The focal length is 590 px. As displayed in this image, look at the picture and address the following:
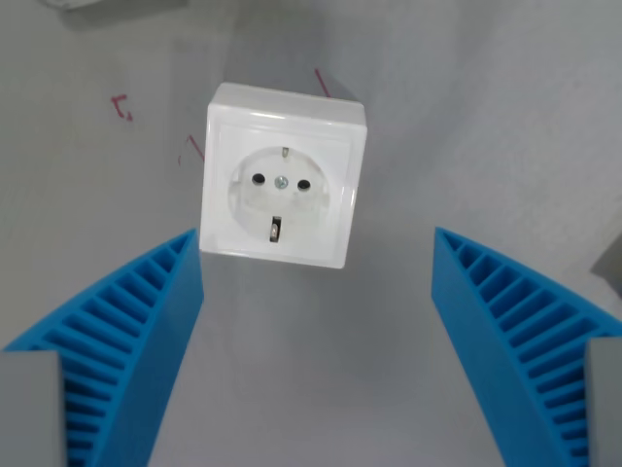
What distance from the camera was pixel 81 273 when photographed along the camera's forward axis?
0.968 feet

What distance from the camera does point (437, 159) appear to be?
273 millimetres

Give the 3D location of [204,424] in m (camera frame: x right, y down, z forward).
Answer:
(-0.062, 0.105, 0.334)

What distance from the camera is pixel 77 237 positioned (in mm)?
287

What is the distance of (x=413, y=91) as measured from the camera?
0.856 ft

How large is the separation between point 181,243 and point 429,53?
0.520 ft

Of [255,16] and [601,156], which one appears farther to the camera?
[601,156]

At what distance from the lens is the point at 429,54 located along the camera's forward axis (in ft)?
0.83

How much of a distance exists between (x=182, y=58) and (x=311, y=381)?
0.589ft

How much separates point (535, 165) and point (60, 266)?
0.23 m

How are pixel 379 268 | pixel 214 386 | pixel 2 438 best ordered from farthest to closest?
1. pixel 214 386
2. pixel 379 268
3. pixel 2 438

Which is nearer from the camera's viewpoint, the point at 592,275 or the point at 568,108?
the point at 568,108

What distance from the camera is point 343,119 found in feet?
0.74

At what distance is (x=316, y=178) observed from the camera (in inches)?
9.46

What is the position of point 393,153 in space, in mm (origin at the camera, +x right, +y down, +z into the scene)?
(36, -40, 272)

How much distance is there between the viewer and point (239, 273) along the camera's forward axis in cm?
29.6

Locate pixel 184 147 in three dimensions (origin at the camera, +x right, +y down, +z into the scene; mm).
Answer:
(-60, -42, 270)

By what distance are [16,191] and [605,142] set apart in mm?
274

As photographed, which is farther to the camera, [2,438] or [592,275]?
[592,275]

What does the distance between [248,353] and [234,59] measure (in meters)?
0.15

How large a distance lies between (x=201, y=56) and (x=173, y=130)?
3.5 cm

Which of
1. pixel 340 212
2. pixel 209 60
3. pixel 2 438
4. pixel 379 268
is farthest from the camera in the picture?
pixel 379 268

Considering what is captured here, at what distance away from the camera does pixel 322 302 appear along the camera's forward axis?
0.30m
